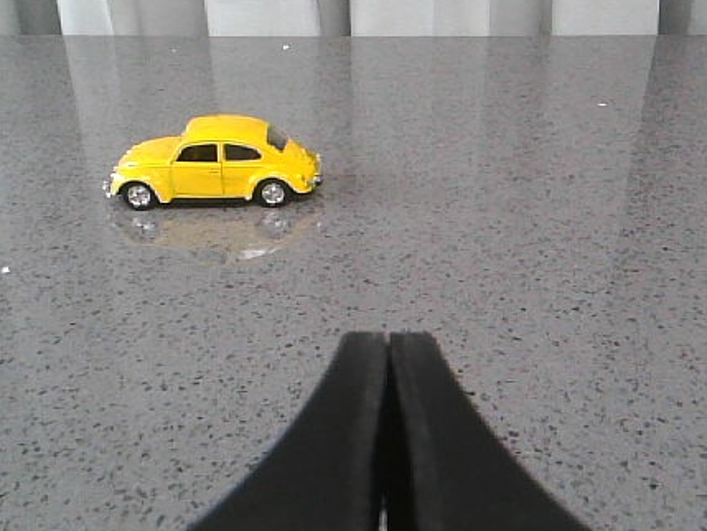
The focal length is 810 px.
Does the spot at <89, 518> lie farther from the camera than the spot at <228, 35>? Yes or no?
no
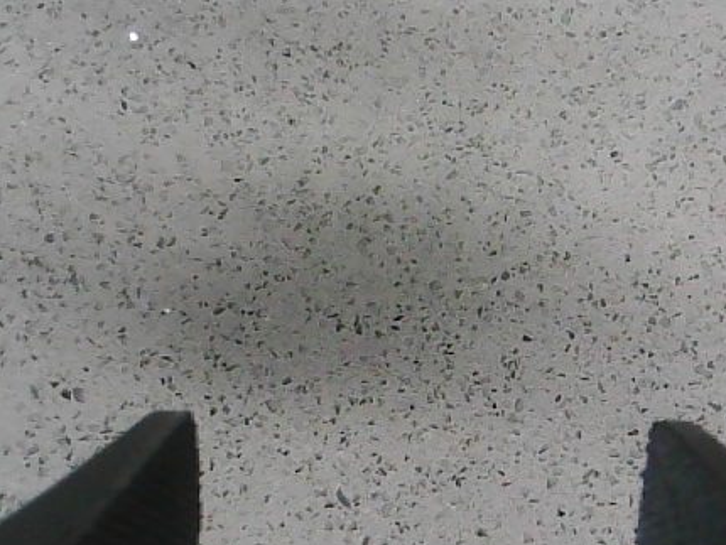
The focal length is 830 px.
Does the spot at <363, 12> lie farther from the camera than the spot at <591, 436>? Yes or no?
yes
